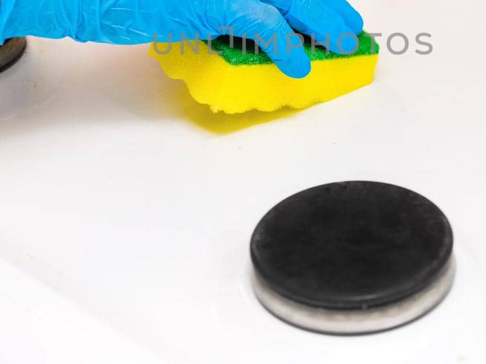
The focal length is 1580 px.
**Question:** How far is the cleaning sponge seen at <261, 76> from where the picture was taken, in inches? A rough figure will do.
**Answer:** 29 in

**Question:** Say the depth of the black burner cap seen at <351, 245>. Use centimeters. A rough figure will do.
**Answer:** 65 cm

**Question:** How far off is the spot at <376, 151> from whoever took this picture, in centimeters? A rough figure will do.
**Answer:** 73 cm

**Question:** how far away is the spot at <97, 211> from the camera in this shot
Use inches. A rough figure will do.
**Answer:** 28 in

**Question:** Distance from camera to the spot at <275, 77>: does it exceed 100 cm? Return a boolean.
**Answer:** false

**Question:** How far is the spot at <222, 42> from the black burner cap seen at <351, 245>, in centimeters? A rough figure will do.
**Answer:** 15 cm

